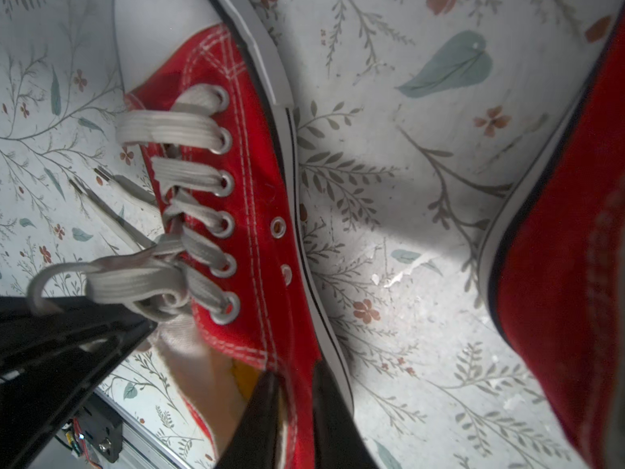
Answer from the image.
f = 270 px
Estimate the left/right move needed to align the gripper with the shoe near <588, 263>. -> 6 centimeters right
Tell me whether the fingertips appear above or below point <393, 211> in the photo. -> below
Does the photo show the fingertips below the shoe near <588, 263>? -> yes
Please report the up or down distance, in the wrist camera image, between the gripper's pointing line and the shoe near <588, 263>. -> 5 centimeters up
